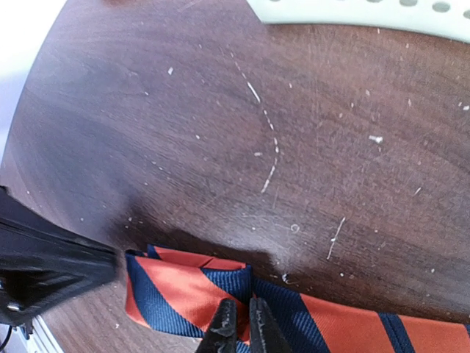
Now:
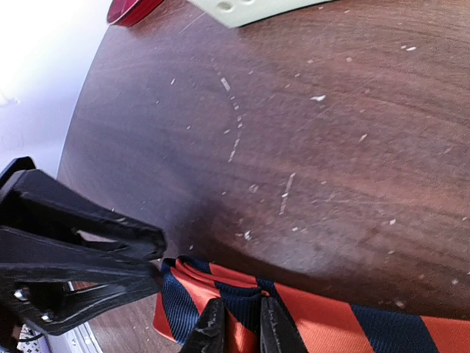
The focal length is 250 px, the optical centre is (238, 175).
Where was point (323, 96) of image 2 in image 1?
[381, 138]
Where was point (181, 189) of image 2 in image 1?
[189, 214]
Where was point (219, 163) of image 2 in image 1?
[246, 191]
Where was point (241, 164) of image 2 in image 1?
[280, 198]
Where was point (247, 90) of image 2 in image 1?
[287, 108]
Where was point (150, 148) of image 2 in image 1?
[138, 152]
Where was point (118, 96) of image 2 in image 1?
[86, 76]
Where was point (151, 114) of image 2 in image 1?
[138, 108]
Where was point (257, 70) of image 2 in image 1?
[300, 85]
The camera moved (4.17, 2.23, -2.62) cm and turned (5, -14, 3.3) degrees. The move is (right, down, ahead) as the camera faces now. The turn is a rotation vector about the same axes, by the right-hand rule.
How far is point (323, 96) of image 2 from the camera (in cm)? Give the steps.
Match in image 1: (381, 138)
Lens distortion: too large to triangulate
Depth by eye ≈ 10.1 cm
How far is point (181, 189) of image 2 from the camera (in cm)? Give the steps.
Match in image 1: (189, 214)
Lens distortion: small
Corrected for the turn = (189, 214) rotated by (-5, 14, -3.3) degrees = (253, 237)
Shift in x = 253 - 181 = 72 px
Pixels from centre = 253 - 238 = 15 px
Depth = (focal length * move right - pixels from centre * move ahead) / shift = (250 * 4.17 - 15 * (-2.62)) / 72 = (1042.5 - (-39.3)) / 72 = 1081.8 / 72 = 15.0 cm
